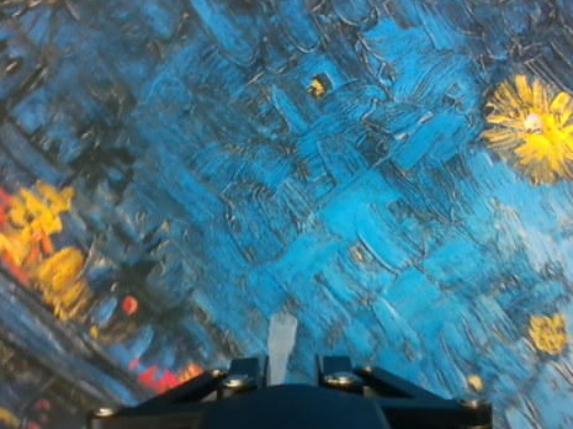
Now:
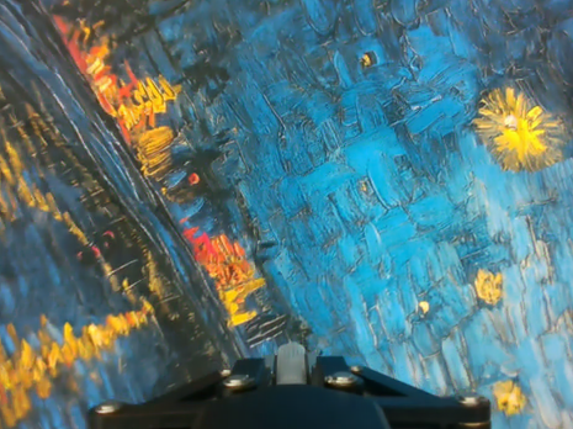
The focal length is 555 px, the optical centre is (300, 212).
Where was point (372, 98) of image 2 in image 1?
[339, 137]
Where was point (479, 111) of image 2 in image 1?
[488, 120]
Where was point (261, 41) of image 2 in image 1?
[165, 98]
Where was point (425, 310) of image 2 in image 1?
[478, 386]
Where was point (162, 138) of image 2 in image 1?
[69, 264]
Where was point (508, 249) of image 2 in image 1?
[561, 282]
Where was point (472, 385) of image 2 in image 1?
out of view
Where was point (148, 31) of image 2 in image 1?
[1, 125]
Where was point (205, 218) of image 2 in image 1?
[161, 351]
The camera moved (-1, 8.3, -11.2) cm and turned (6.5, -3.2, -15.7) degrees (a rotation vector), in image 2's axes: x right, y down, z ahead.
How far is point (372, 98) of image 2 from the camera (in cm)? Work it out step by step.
Same point in image 1: (339, 137)
Lens distortion: small
Without the rotation = (339, 137) rotated by (-6.5, 3.2, 15.7) degrees = (380, 217)
Parallax in y = 217 - 98 = 119 px
Pixels from centre = 217 - 212 = 5 px
Depth = (focal length * move down - pixels from centre * move ahead) / parallax = (555 * 8.3 - 5 * (-11.2)) / 119 = (4606.5 - (-56)) / 119 = 4662.5 / 119 = 39.2 cm
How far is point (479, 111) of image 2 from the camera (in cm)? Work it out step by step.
Same point in image 1: (488, 120)
Lens distortion: small
Without the rotation = (488, 120) rotated by (-6.5, 3.2, 15.7) degrees = (531, 241)
Parallax in y = 241 - 111 = 130 px
Pixels from centre = 241 - 212 = 29 px
Depth = (focal length * move down - pixels from centre * move ahead) / parallax = (555 * 8.3 - 29 * (-11.2)) / 130 = (4606.5 - (-324.8)) / 130 = 4931.3 / 130 = 37.9 cm
